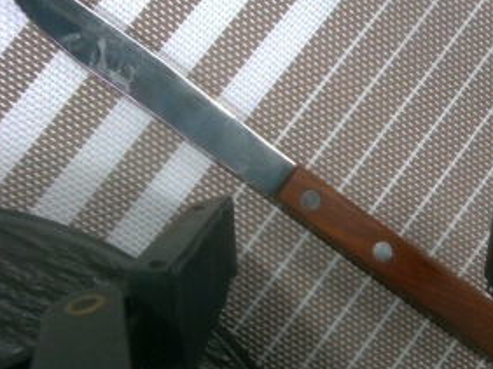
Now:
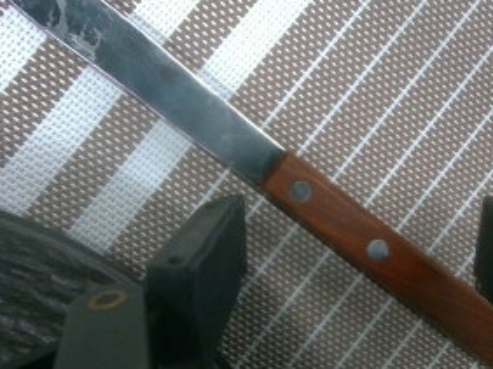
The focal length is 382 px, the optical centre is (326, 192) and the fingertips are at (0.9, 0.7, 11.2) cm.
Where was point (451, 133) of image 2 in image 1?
[446, 144]
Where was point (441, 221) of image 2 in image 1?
[441, 225]
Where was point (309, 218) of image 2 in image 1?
[319, 224]
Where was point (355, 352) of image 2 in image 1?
[366, 351]
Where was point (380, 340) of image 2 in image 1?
[389, 339]
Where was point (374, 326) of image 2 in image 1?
[383, 326]
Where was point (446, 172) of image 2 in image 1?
[443, 179]
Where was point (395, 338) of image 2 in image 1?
[404, 337]
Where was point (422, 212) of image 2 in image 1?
[422, 217]
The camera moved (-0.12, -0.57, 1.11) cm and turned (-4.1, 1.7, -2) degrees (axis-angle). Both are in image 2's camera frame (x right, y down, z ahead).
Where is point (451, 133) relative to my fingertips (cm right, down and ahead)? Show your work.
Same point in image 1: (446, 144)
Lens distortion: small
With the camera's turn undone = (446, 144) rotated by (4.1, -1.7, 2) degrees = (437, 121)
Shift in x = 437 − 451 = -14 px
Pixels from centre = 437 − 326 = 111 px
Depth = (focal length × move right − pixels from centre × move ahead) / shift = (382 × (-0.12) − 111 × 1.11) / (-14) = (-45.84 − 123.21) / (-14) = -169.05 / (-14) = 12.1 cm
Right of the camera = (x − centre x) × depth / focal length = (451 − 326) × 12.1 / 382 = 4.0 cm
Down from the camera = (y − centre y) × depth / focal length = (133 − 192) × 12.1 / 382 = -1.9 cm
From the fingertips = (right, down, depth) − fingertips = (4.0, -1.9, 12.1) − (0.9, 0.7, 11.2) = (3.1, -2.6, 0.9) cm
Between the fingers? no
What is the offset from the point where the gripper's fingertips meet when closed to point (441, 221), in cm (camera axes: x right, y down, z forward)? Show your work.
Same point in image 1: (441, 225)
Lens distortion: small
With the camera's turn undone = (441, 225) rotated by (4.1, -1.7, 2) degrees = (428, 201)
Shift in y = 201 − 221 = -20 px
Pixels from centre = 201 − 192 = 9 px
Depth = (focal length × move down − pixels from centre × move ahead) / shift = (382 × (-0.57) − 9 × 1.11) / (-20) = (-217.74 − 9.99) / (-20) = -227.73 / (-20) = 11.4 cm
Right of the camera = (x − centre x) × depth / focal length = (441 − 326) × 11.4 / 382 = 3.4 cm
Down from the camera = (y − centre y) × depth / focal length = (221 − 192) × 11.4 / 382 = 0.9 cm
From the fingertips = (right, down, depth) − fingertips = (3.4, 0.9, 11.4) − (0.9, 0.7, 11.2) = (2.5, 0.2, 0.2) cm
Between the fingers? maybe
